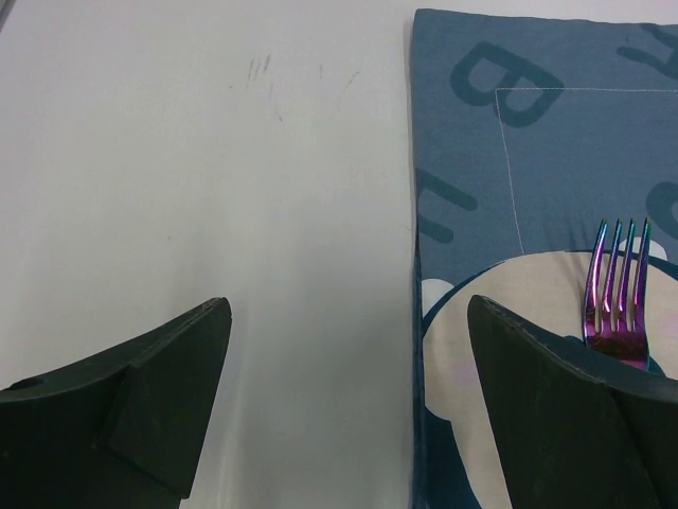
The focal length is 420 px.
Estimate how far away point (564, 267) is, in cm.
18.9
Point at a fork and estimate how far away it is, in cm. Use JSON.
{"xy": [612, 328], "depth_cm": 17.7}
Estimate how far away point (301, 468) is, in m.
0.160
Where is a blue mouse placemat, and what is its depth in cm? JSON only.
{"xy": [545, 122], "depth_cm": 22.1}
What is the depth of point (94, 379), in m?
0.077
